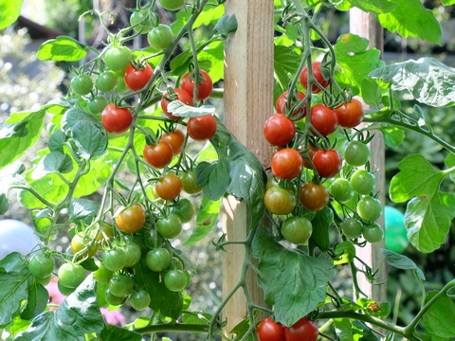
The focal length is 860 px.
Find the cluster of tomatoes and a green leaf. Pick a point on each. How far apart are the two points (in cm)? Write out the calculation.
Cluster of tomatoes: at (318, 166), depth: about 72.6 cm
Green leaf: at (290, 278), depth: about 71.0 cm
Gap in the image plane: about 9.7 cm
Depth gap = 72.6 - 71.0 = 1.6 cm
Distance = sqrt(gap in the image plane^2 + depth gap^2) = sqrt(9.7^2 + 1.6^2) = 9.8 cm
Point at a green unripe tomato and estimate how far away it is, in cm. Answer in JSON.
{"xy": [297, 229], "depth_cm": 71.8}
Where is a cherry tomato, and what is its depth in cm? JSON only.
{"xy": [279, 130], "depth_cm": 71.0}
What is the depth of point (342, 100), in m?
0.746
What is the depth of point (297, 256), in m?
0.727
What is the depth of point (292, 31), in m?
0.978
